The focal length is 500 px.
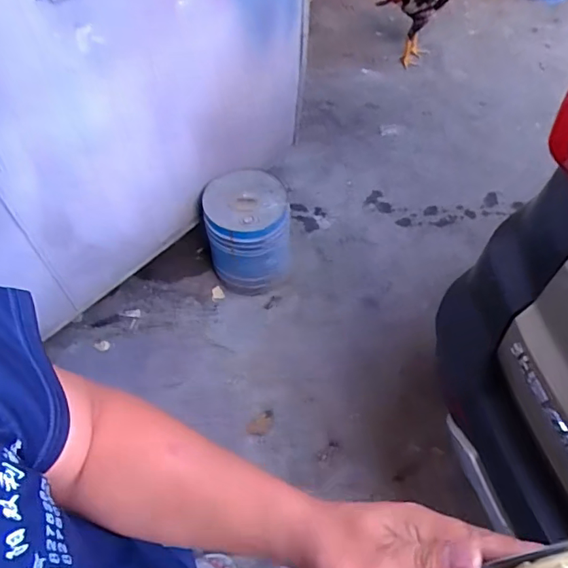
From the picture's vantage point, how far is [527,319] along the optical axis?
724mm

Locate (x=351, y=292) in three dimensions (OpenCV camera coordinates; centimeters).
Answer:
(23.1, 2.8, 171.4)

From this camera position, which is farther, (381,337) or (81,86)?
(381,337)

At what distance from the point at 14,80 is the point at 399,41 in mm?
1762

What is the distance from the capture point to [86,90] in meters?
1.02

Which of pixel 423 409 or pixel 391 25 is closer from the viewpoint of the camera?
pixel 423 409

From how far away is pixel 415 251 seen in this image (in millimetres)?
1784

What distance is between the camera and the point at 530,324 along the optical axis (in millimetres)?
727

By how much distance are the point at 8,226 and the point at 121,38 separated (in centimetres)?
49.7

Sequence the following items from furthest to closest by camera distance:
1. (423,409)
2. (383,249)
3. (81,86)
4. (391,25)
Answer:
(391,25)
(383,249)
(423,409)
(81,86)

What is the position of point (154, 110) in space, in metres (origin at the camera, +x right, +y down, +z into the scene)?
(-0.307, -0.409, 1.187)

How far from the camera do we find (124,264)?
4.825ft

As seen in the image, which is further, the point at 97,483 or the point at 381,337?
the point at 381,337

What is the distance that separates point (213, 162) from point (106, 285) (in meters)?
0.49

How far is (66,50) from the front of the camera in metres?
0.94

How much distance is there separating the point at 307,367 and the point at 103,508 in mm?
1240

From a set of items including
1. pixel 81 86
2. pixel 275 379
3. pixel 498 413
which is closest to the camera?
pixel 498 413

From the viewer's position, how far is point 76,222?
49.27 inches

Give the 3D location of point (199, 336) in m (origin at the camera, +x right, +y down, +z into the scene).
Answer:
(-0.278, 0.174, 1.660)

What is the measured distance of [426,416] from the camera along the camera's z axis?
1369mm

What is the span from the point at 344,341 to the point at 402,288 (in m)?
0.28

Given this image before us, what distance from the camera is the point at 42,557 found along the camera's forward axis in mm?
248

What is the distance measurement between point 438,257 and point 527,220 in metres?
0.92
